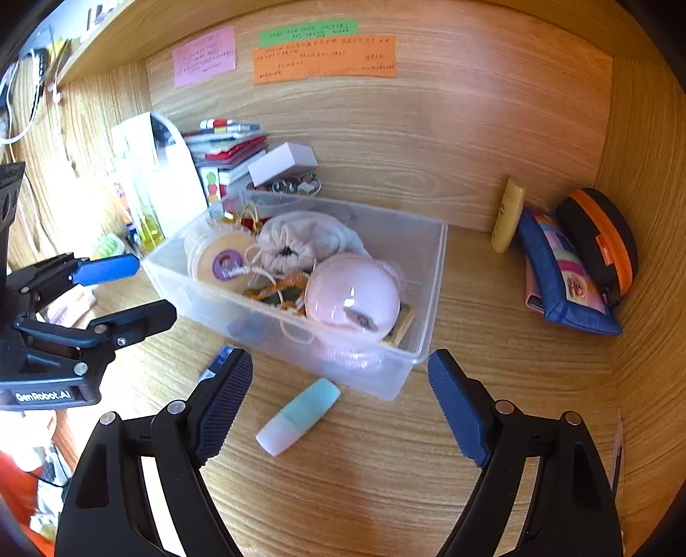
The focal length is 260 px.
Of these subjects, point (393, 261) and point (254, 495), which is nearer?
point (254, 495)

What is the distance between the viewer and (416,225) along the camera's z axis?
25.2 cm

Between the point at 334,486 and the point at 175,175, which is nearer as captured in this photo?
the point at 334,486

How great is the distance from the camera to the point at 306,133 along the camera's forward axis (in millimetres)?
344

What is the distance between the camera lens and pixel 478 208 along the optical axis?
339 mm

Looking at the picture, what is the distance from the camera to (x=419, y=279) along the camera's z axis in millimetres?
285

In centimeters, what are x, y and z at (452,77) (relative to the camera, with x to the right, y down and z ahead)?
(14.2, -25.7, 23.1)

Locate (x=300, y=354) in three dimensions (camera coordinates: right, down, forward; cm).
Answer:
(-2.8, 5.1, 18.8)

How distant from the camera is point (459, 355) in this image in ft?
0.702

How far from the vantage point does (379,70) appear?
0.833ft

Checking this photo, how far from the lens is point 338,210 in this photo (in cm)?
27.5

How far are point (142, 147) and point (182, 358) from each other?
0.870ft

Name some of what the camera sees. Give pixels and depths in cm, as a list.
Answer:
- pink round case [352,296]: 15.7 cm
- pale drawstring pouch [300,244]: 20.2 cm
- yellow tube [508,219]: 28.4 cm

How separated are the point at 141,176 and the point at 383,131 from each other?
0.368 meters

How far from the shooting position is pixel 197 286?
180 millimetres

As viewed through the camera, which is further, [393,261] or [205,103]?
[205,103]

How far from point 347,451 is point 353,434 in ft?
0.046

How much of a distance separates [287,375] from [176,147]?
0.986 feet
